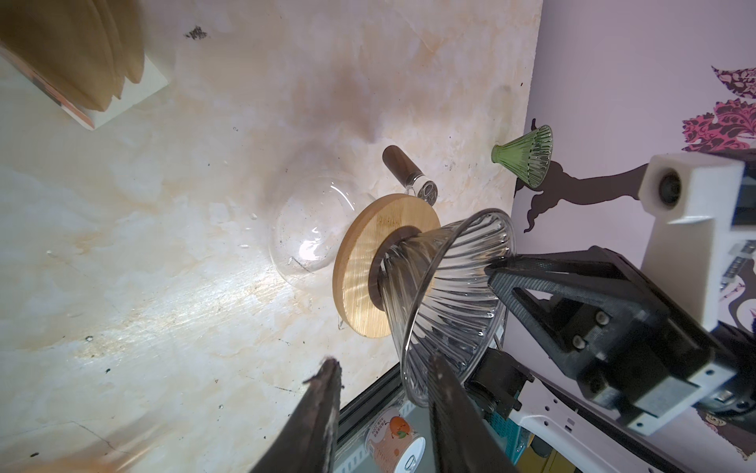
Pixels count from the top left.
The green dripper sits 436 mm from the gripper's fingertips.
